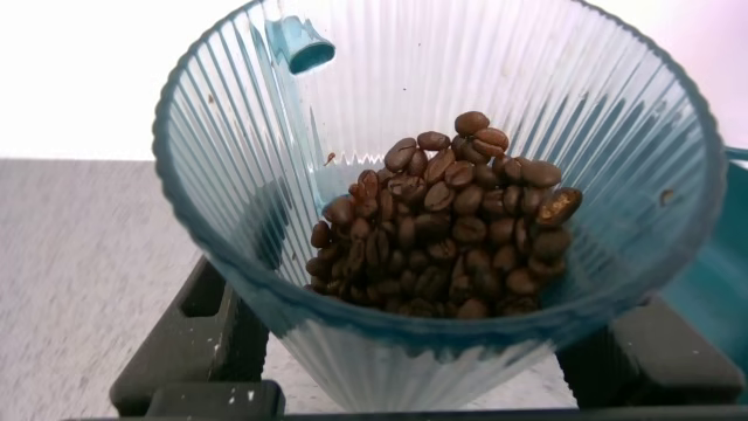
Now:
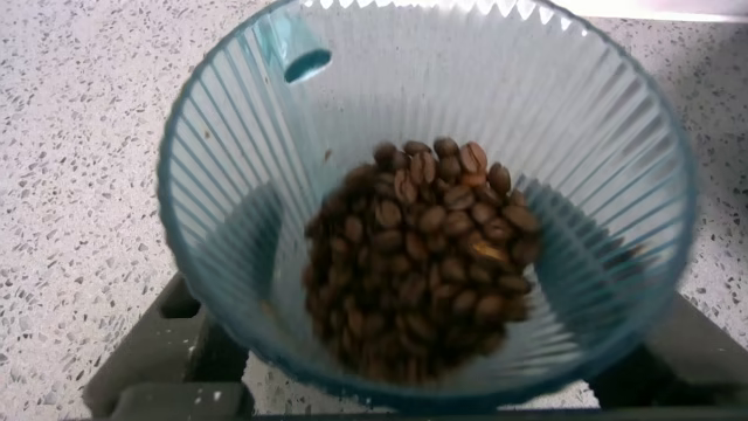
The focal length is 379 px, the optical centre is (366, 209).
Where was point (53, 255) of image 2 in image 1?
hidden
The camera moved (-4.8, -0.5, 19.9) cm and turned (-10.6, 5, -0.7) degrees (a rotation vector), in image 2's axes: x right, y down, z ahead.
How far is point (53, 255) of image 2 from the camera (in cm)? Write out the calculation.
Match in image 1: hidden, so can't triangulate
Depth ≈ 16.9 cm
